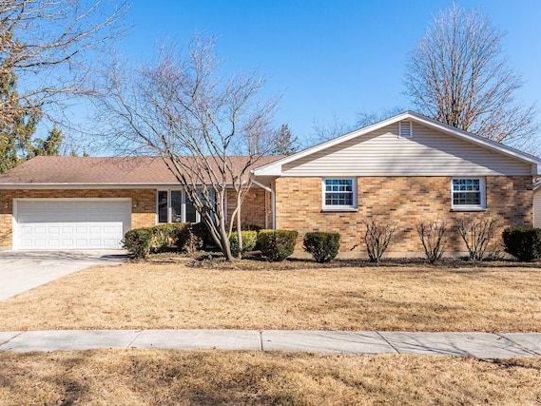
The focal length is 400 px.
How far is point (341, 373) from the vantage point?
383cm

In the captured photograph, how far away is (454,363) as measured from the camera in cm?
411

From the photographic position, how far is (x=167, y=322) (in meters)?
5.70

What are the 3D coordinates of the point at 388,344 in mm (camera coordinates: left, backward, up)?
(-1420, -4772, -1707)

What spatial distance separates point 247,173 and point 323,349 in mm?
14356

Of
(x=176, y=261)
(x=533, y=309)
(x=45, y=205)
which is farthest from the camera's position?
(x=45, y=205)

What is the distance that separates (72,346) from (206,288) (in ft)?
12.2

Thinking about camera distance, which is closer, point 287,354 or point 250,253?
point 287,354

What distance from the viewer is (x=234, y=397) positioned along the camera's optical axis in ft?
10.9

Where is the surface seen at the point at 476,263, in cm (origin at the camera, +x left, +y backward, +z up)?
(-619, -1188, -183)

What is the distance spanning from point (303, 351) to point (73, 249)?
51.3 feet

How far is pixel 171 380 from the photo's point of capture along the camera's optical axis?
366 cm

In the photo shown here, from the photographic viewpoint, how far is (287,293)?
775 cm

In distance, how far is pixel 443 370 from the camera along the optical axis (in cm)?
393

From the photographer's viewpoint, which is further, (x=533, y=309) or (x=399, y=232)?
(x=399, y=232)

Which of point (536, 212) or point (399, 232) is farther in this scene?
point (536, 212)

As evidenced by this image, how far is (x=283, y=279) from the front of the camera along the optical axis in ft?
31.0

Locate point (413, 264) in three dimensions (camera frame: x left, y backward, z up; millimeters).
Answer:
(-4267, -11852, -1849)

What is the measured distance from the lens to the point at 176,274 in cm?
1027

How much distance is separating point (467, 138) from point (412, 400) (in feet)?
38.7

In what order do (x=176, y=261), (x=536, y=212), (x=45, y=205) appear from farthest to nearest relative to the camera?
(x=536, y=212), (x=45, y=205), (x=176, y=261)

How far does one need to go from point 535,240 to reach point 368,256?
4.96 m

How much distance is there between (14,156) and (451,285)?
84.4ft
